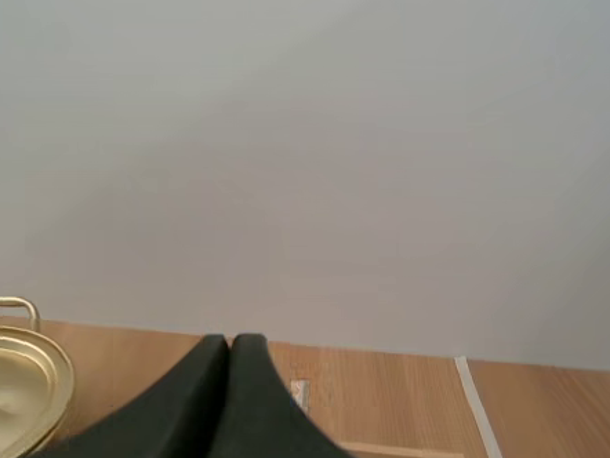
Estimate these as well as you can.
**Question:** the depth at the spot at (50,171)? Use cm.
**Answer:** 48.8 centimetres

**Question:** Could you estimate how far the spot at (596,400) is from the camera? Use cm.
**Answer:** 50.5 centimetres

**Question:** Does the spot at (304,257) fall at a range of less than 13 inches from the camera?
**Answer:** No

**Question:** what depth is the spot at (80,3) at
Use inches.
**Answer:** 16.7 inches

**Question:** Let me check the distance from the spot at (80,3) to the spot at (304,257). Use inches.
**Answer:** 11.5 inches

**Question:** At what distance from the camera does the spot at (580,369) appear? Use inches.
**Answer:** 21.5 inches

